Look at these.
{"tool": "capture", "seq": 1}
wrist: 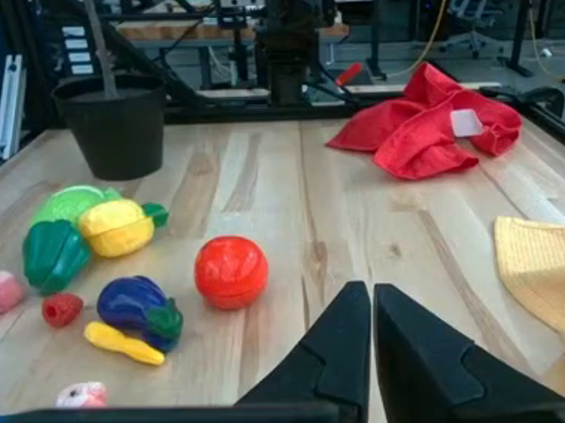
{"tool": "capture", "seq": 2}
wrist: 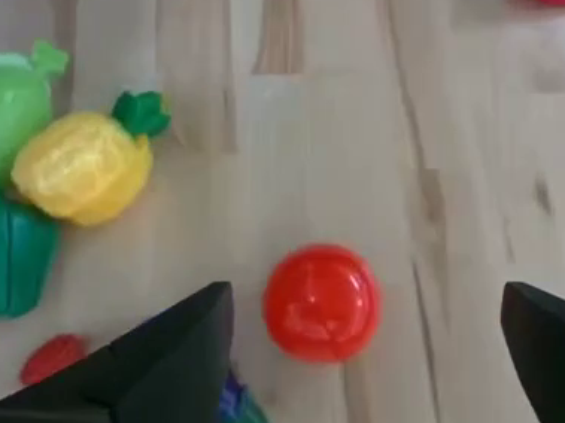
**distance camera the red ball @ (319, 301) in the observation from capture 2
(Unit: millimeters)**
207

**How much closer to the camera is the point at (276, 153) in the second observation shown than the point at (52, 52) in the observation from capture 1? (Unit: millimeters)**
457

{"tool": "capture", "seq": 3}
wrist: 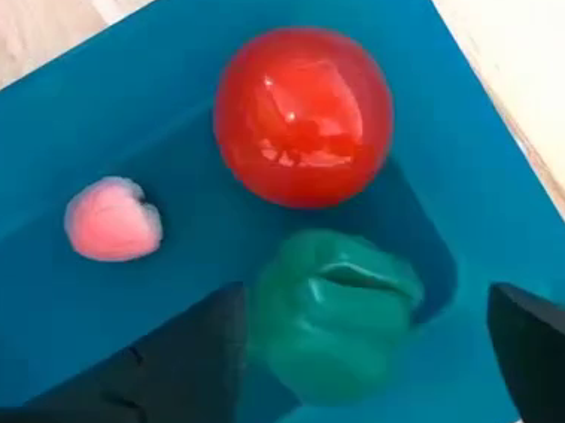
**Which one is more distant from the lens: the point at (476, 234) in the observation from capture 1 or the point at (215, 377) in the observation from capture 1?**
point at (476, 234) in the observation from capture 1

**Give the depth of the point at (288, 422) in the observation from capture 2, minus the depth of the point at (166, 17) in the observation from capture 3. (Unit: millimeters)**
51

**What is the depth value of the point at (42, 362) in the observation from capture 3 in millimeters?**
174

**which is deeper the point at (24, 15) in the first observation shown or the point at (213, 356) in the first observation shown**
point at (24, 15) in the first observation shown

